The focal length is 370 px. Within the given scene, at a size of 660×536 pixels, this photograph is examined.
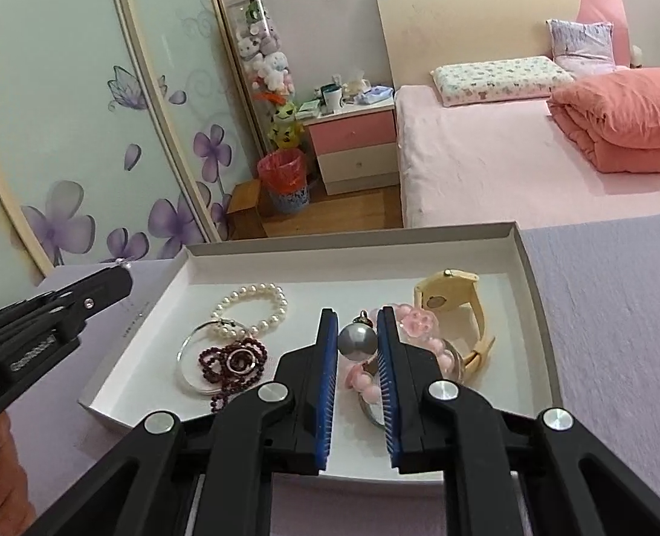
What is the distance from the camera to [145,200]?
49.58 inches

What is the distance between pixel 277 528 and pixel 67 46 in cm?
133.8

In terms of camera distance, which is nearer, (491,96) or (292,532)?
(292,532)

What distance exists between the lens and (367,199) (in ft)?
6.203

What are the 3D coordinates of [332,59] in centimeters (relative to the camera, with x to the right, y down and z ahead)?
(0.0, -115.6, 184.9)

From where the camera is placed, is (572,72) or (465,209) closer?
(465,209)

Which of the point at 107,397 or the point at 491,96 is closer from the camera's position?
the point at 107,397

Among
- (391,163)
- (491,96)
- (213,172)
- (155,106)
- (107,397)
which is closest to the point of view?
(107,397)

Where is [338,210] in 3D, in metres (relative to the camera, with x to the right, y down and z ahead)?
(0.040, -0.289, 1.867)

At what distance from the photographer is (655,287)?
0.212 meters

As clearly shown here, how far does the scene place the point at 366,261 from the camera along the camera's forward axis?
323 mm

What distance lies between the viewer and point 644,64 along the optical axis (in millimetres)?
1420

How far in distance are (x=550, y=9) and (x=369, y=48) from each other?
1.061 metres

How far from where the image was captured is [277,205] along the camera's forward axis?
192.3 cm

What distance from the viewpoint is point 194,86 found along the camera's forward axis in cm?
153.1

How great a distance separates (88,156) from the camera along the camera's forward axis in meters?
0.982

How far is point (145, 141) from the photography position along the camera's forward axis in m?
1.256

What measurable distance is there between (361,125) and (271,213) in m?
0.660

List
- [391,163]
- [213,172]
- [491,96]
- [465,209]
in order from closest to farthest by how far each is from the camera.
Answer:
[465,209], [491,96], [213,172], [391,163]

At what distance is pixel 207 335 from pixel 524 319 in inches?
9.91

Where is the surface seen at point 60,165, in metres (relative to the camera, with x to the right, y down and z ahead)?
(-0.814, -0.273, 0.870)

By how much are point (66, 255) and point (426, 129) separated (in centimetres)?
132.1
